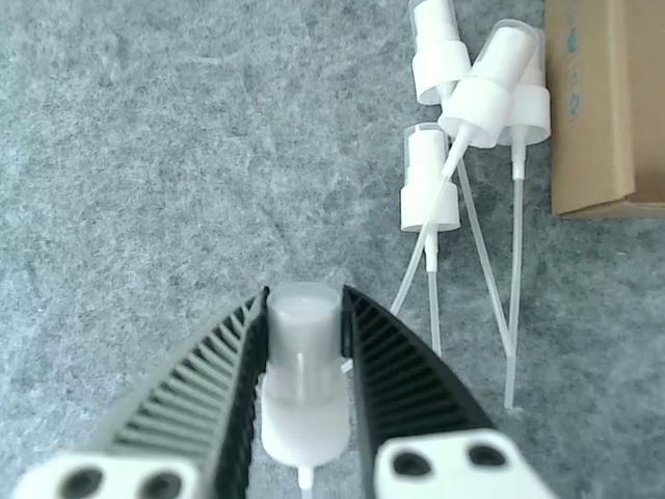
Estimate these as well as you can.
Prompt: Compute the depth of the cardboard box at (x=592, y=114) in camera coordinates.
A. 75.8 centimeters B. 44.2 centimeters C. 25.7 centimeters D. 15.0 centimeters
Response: D

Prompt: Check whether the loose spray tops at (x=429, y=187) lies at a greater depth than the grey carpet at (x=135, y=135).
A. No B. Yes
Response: A

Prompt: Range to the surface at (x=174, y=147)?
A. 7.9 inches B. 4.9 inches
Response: A

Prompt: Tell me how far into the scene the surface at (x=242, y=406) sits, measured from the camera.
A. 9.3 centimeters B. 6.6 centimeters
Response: A

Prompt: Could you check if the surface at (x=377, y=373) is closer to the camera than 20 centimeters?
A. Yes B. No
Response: A

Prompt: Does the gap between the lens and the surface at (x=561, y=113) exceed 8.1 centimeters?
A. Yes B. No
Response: A

